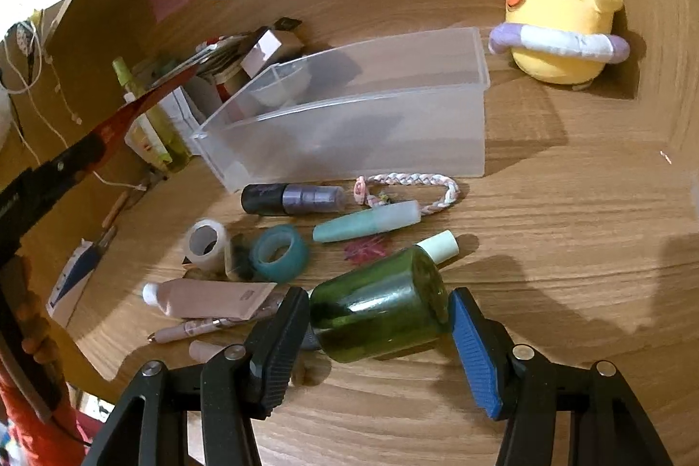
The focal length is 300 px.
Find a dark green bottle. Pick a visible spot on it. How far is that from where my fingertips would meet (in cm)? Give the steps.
Where the fingertips would meet: pixel (378, 303), depth: about 12.9 cm
Dark green bottle: pixel (391, 304), depth: about 10.9 cm
Ahead = object depth - fingertip depth = 10.9 - 12.9 = -2.0 cm
Right of the fingertips: about 0.5 cm
Down from the fingertips: about -0.5 cm
Straight-line distance = sqrt(ahead^2 + right^2 + down^2) = sqrt((-2.0)^2 + 0.5^2 + (-0.5)^2) = 2.1 cm
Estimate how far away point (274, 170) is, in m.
0.255
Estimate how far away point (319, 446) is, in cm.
11.3
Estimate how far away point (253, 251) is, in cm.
19.4
